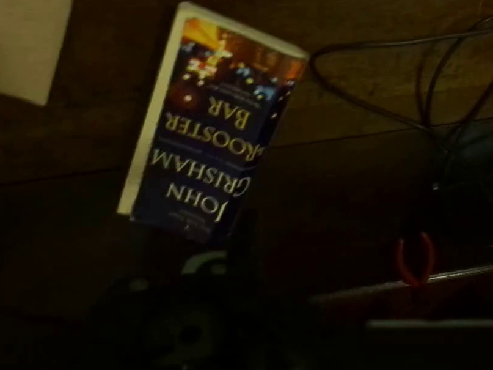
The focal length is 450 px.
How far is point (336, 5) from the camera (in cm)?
36.4
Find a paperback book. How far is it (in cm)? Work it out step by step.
Position in the image: (205, 127)
Edges: (148, 106), (264, 152)
Size in pixels = √((264 - 148)² + (152 - 106)²) = 125 px
Actual size ≈ 9.9 cm
Depth = focal length × actual size / size in pixels = 450 × 9.9 / 125 = 35.6 cm
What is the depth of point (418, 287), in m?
0.568
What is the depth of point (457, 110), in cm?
44.2
